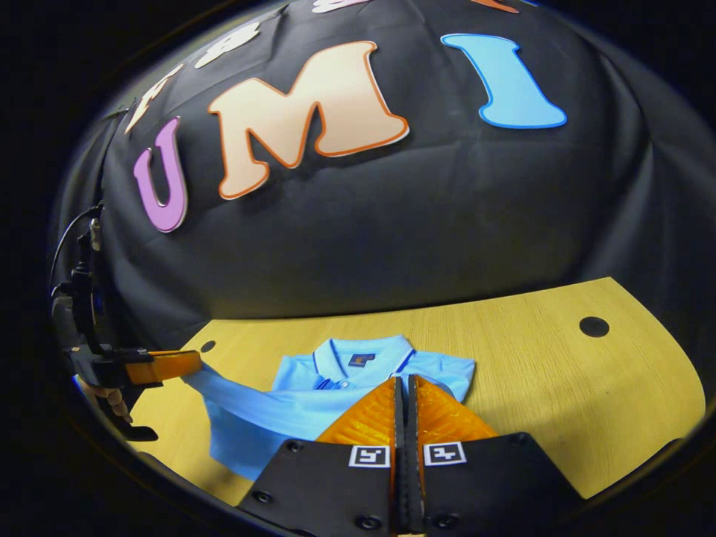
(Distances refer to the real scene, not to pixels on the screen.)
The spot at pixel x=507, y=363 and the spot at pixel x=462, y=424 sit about 24.3 centimetres from each other.
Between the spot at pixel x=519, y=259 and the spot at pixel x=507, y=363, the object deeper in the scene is the spot at pixel x=519, y=259.
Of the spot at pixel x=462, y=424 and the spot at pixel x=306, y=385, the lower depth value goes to the spot at pixel x=462, y=424.
